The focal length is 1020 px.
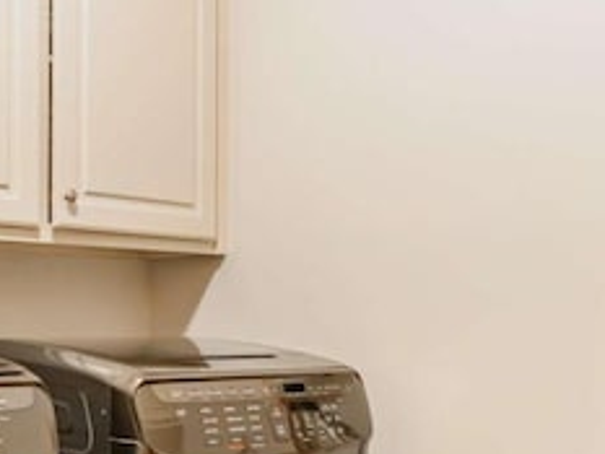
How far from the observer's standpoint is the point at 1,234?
7.11 ft

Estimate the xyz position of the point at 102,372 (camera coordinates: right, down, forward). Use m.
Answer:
(-0.35, 0.26, 1.76)

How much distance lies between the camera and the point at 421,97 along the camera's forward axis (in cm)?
237

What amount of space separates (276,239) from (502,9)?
0.74m

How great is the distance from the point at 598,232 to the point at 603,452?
0.43 meters

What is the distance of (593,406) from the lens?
6.84 ft

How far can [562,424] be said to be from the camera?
6.95 ft

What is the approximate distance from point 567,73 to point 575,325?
496 millimetres

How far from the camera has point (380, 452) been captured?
2372 millimetres

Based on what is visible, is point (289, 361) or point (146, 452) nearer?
point (146, 452)

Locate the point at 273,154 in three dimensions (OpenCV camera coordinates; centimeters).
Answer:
(-8, -18, 262)

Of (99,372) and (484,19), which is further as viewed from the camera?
(484,19)

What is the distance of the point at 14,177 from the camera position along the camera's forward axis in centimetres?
218

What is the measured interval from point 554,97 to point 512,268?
1.14 ft

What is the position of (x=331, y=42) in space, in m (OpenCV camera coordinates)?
(0.06, -0.43, 2.53)

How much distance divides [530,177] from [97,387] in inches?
39.3

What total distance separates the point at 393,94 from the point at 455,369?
635 mm

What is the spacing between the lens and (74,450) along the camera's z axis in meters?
1.78

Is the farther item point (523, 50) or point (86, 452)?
point (523, 50)

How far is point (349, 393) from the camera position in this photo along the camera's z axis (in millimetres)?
2147

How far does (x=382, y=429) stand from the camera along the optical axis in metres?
2.37
